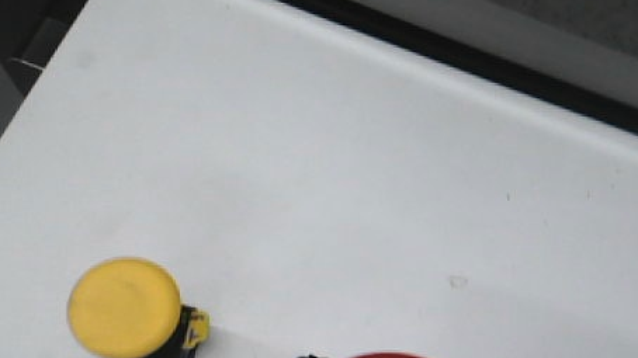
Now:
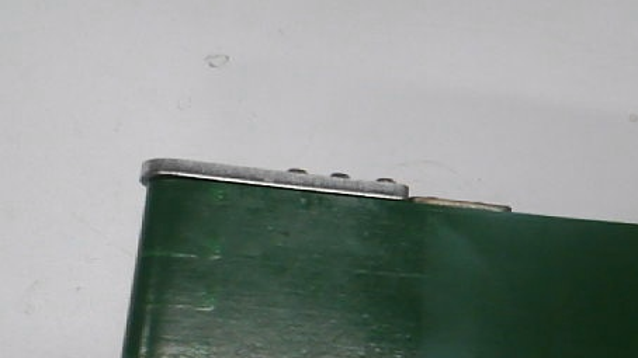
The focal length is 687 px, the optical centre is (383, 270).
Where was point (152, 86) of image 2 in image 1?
[401, 291]
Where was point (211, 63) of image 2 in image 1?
[451, 282]
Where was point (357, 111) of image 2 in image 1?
[565, 349]
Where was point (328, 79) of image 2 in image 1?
[545, 315]
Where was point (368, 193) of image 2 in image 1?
out of view
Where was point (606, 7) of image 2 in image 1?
out of view
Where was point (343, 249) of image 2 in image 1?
out of view
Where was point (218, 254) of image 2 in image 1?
out of view
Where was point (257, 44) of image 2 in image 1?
[492, 272]
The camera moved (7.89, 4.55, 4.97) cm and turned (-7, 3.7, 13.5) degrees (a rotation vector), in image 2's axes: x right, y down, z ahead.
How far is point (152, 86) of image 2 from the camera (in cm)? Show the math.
Match in image 1: (401, 291)
Lens distortion: small
Corrected for the turn = (401, 291) rotated by (7, -3.7, -13.5) degrees = (351, 208)
Shift in x = 351 - 152 = 199 px
Pixels from centre = 351 - 383 = -32 px
Depth = (focal length * move right - pixels from centre * move ahead) / shift = (687 * 7.89 - (-32) * 4.97) / 199 = (5420.43 - (-159.04)) / 199 = 5579.47 / 199 = 28.0 cm
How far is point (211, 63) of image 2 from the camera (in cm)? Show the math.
Match in image 1: (451, 282)
Lens distortion: small
Corrected for the turn = (451, 282) rotated by (7, -3.7, -13.5) degrees = (398, 188)
Shift in x = 398 - 211 = 187 px
Pixels from centre = 398 - 383 = 15 px
Depth = (focal length * move right - pixels from centre * move ahead) / shift = (687 * 7.89 - 15 * 4.97) / 187 = (5420.43 - 74.55) / 187 = 5345.88 / 187 = 28.6 cm
